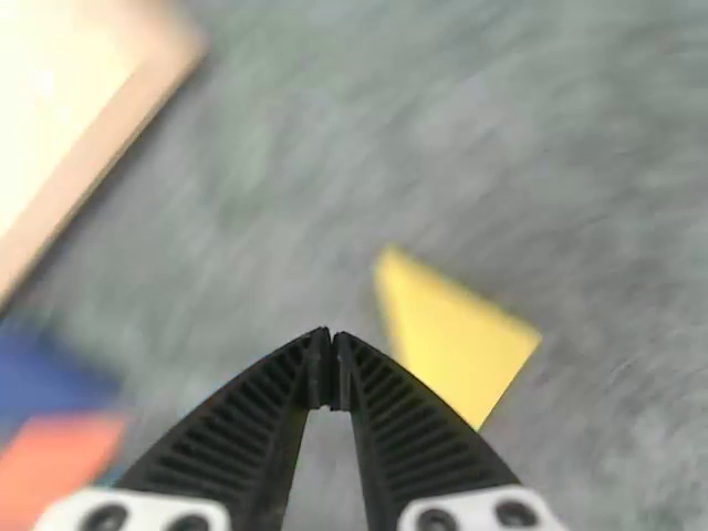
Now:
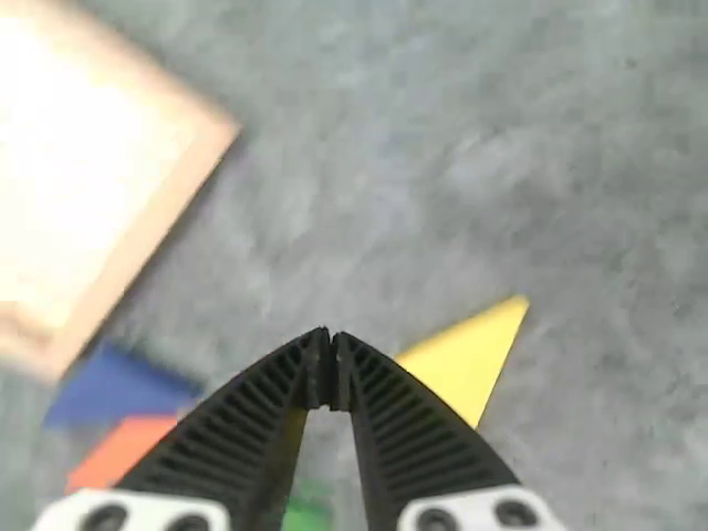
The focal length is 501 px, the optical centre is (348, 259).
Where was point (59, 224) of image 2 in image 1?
out of view
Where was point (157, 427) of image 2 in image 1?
[68, 429]
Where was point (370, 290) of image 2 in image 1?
[323, 261]
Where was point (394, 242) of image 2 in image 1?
[350, 205]
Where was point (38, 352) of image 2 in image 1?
out of view
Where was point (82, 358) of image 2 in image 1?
out of view
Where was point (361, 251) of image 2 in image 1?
[314, 215]
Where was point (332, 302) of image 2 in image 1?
[281, 275]
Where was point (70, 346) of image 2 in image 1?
out of view
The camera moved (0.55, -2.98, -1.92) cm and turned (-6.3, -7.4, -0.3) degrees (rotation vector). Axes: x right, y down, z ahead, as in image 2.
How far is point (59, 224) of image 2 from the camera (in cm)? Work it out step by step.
Match in image 1: out of view, so can't triangulate
Estimated depth ≈ 17.6 cm
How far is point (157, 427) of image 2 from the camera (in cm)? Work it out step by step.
Match in image 1: (68, 429)
Lens distortion: small
Corrected for the turn = (68, 429) rotated by (6.3, 7.4, 0.3) degrees = (154, 360)
Shift in y = 360 - 427 = -67 px
Pixels from centre = 360 - 259 = 101 px
Depth = (focal length * move down - pixels from centre * move ahead) / shift = (501 * (-2.98) - 101 * (-1.92)) / (-67) = (-1492.98 - (-193.92)) / (-67) = -1299.06 / (-67) = 19.4 cm
